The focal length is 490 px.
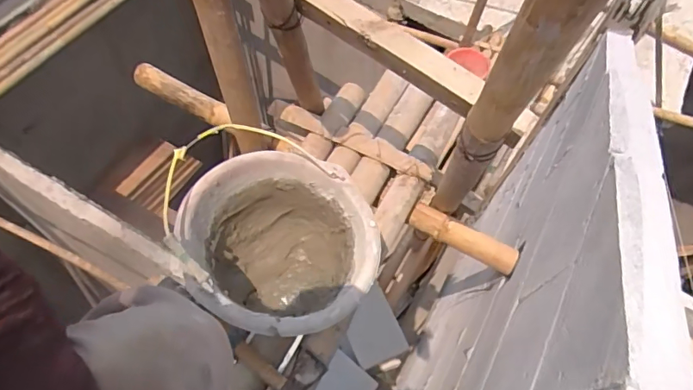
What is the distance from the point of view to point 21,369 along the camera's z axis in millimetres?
291

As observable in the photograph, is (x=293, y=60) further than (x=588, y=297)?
Yes

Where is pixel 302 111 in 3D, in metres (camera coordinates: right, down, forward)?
(-0.093, -0.177, 1.034)

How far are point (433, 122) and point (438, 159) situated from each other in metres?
0.10

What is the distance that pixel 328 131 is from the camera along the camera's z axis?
40.46 inches

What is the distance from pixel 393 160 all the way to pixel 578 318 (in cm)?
54.3

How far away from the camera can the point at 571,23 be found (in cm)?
35.6

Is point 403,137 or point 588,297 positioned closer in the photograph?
point 588,297

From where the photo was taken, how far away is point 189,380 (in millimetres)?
347

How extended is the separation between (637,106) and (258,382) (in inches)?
32.69

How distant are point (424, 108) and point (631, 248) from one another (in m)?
0.63

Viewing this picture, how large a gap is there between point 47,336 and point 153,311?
0.08 meters

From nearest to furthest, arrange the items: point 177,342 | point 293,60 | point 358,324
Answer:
1. point 177,342
2. point 293,60
3. point 358,324

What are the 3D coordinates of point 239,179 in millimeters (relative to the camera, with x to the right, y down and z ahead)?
(-171, -25, 773)

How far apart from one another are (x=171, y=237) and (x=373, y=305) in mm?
1290

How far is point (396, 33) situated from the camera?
2.269 ft

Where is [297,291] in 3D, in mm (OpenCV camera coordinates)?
(-81, 160, 811)

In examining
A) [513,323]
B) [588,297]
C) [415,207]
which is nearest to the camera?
[588,297]

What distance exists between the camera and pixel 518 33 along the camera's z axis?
0.40 m

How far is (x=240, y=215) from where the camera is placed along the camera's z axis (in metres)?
0.83

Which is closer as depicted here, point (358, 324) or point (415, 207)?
point (415, 207)

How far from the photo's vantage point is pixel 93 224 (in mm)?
2256

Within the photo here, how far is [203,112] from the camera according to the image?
1145 millimetres
